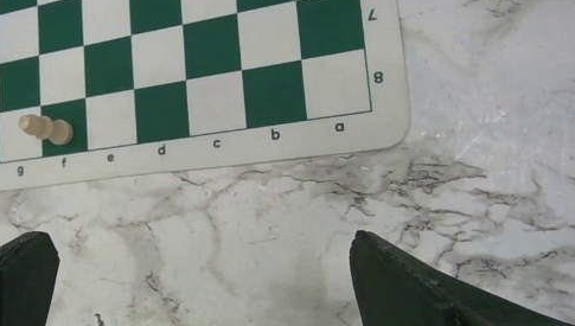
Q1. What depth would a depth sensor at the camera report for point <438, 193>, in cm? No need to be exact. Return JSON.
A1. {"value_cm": 29}

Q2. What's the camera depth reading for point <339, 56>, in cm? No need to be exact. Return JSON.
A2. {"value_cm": 31}

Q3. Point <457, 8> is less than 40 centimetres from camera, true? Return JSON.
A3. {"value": true}

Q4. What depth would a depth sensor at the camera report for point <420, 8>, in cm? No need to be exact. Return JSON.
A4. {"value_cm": 30}

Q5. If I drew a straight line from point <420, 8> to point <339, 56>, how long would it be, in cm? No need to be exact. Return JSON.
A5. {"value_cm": 5}

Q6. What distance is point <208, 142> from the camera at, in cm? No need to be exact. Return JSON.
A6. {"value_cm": 32}

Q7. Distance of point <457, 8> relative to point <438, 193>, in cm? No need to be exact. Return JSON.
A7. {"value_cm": 10}

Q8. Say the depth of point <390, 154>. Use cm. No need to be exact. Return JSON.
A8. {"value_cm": 30}

